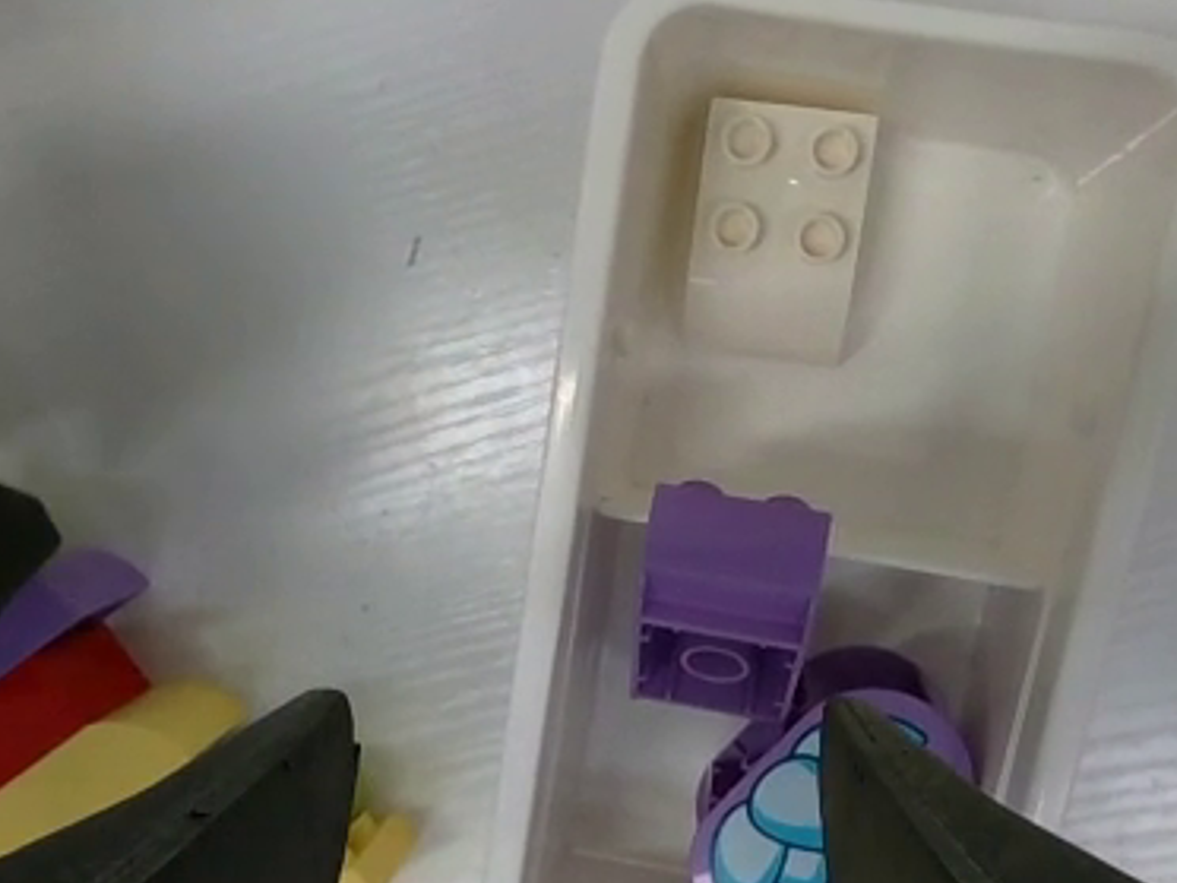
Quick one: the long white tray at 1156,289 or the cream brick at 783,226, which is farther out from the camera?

the cream brick

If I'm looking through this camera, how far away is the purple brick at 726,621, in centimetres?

22.1 centimetres

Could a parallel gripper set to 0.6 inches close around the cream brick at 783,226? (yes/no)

no

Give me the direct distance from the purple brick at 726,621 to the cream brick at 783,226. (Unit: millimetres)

77 millimetres

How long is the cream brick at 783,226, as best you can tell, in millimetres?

48 millimetres

